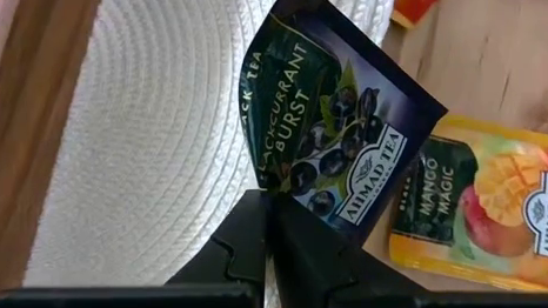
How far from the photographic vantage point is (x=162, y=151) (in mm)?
161

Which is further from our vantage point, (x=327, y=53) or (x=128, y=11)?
(x=128, y=11)

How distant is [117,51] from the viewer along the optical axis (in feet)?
0.550

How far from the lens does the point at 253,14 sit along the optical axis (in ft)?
0.560

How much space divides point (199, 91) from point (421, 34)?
10.1 cm

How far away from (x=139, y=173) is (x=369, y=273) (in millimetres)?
121

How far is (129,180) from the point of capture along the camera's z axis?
159 millimetres

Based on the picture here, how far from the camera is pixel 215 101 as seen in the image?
0.164 metres

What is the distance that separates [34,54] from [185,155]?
70mm

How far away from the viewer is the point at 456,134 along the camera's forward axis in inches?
6.48

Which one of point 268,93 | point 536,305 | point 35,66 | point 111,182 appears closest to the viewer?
point 536,305

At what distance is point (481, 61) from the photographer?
0.559 ft

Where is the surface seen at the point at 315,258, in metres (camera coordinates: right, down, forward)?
(0.007, 0.019, 0.070)

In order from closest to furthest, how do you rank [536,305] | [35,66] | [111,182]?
[536,305]
[35,66]
[111,182]

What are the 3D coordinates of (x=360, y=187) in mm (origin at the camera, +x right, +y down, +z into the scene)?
(25, 10, 114)

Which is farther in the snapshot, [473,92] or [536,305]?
[473,92]

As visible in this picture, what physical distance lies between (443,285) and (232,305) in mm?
147

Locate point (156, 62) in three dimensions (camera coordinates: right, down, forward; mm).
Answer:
(-53, -41, 167)

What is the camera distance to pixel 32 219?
0.148 m

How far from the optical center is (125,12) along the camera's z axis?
17.0 centimetres

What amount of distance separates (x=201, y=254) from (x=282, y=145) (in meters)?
0.041

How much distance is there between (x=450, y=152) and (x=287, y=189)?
9.3 centimetres

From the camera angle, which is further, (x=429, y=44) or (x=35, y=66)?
(x=429, y=44)
